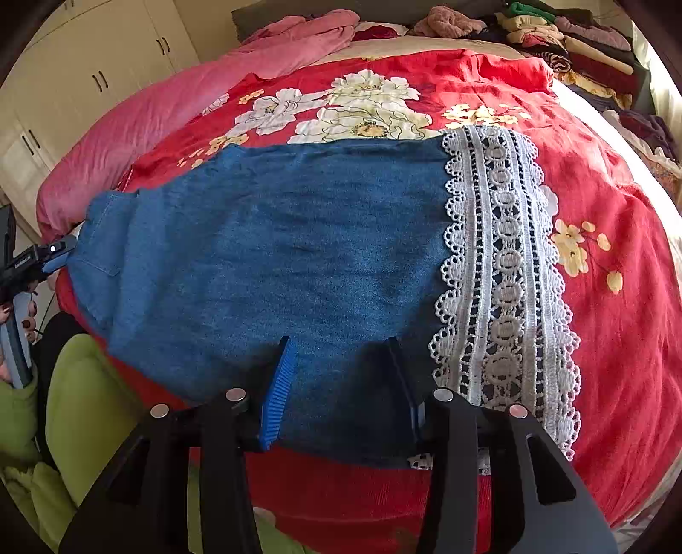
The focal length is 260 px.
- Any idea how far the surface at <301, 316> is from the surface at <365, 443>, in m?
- 0.070 meters.
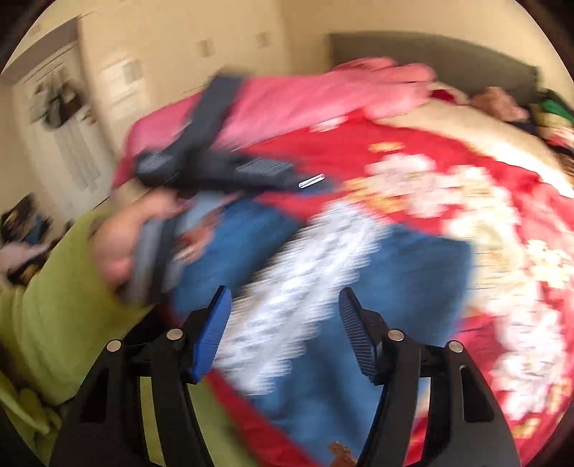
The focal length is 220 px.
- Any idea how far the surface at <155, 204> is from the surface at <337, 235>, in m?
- 0.166 meters.
